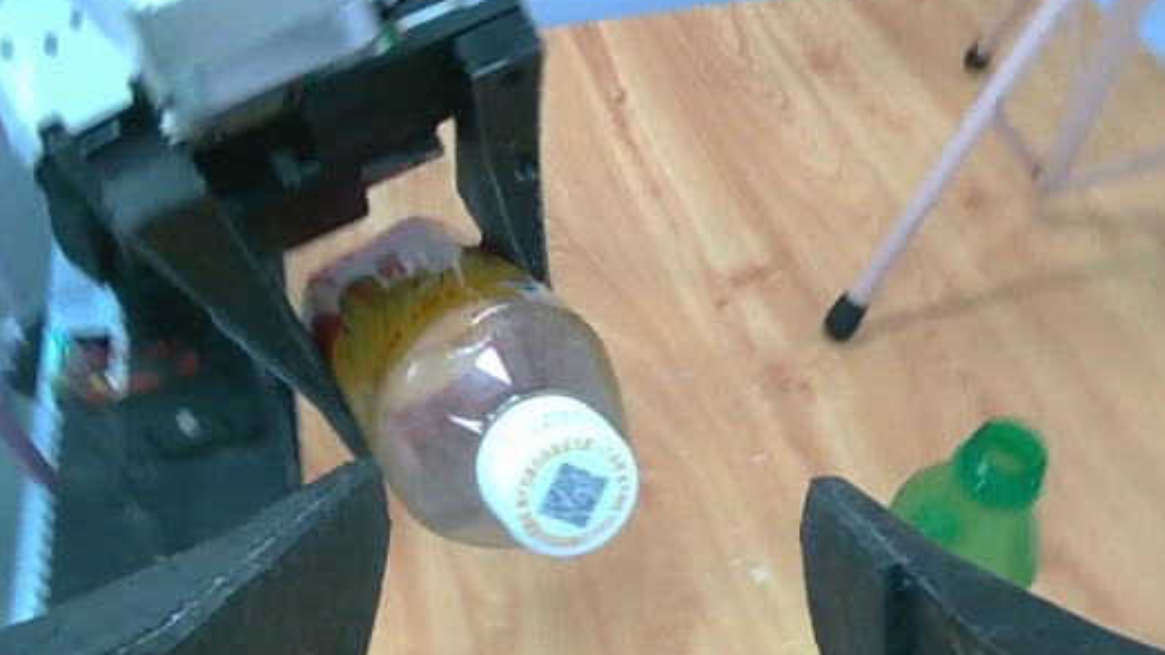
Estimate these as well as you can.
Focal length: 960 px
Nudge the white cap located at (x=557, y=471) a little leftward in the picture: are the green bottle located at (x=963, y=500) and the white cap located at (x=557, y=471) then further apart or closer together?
Further apart
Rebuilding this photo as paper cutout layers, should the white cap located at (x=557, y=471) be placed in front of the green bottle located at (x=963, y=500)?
Yes
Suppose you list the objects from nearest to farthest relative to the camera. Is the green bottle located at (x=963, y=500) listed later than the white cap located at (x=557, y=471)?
Yes
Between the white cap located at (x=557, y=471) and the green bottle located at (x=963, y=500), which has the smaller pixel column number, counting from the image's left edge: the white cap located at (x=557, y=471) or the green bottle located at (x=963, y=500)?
The white cap
